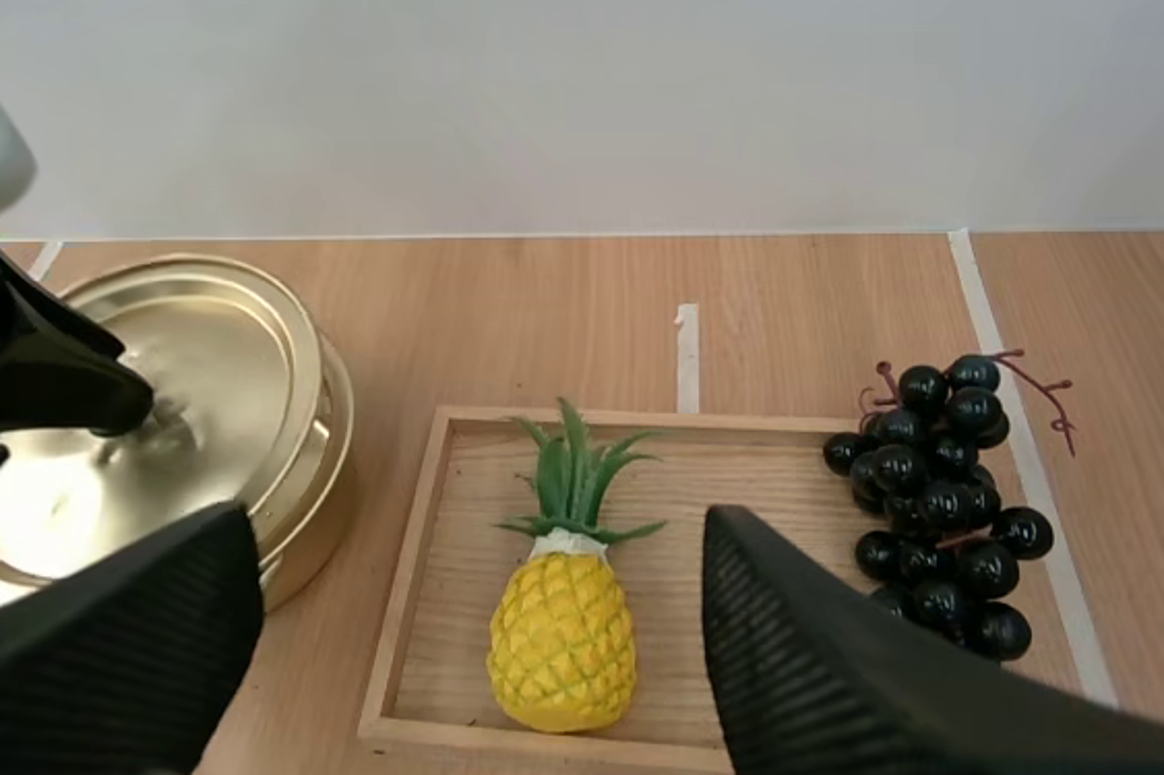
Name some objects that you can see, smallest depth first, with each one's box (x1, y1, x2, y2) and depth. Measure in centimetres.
yellow toy pineapple: [488, 399, 664, 734]; 29.2 cm
black grape bunch: [823, 349, 1075, 663]; 31.6 cm

